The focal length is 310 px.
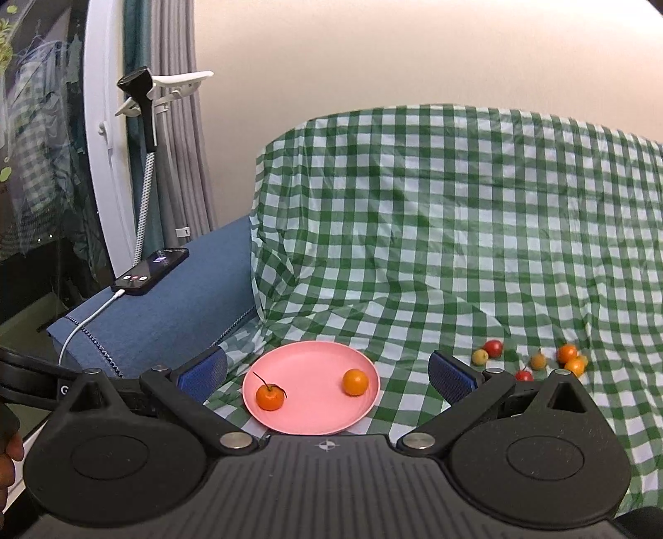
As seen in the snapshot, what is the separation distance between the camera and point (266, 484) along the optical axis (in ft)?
0.143

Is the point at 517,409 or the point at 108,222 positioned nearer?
the point at 517,409

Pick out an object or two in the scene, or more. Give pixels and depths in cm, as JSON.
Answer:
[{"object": "green checked cloth", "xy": [435, 248], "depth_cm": 67.7}, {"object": "black phone", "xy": [149, 276], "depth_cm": 43.3}, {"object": "pink plate", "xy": [314, 414], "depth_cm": 39.4}, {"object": "stem", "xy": [269, 388], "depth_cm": 40.0}, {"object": "flexible stalk", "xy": [145, 197], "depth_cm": 75.9}]

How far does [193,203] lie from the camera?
3.422 feet

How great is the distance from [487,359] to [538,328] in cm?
14.7

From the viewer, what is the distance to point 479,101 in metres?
0.692

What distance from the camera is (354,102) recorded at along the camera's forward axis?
82.7 cm

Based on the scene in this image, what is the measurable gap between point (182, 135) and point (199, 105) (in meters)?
0.172

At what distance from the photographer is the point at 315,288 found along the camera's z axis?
27.74 inches

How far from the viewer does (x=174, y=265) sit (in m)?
0.485

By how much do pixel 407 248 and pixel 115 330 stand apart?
605 millimetres

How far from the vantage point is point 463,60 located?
2.159 feet

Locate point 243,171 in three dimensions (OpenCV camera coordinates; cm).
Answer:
(-31.2, -39.0, 107.0)

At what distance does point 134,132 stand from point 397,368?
104.0 centimetres

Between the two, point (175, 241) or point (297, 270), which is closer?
point (297, 270)

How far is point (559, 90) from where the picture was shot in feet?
1.885

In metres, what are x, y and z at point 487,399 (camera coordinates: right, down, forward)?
(0.042, 0.033, 0.070)

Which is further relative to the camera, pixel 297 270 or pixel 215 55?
pixel 215 55
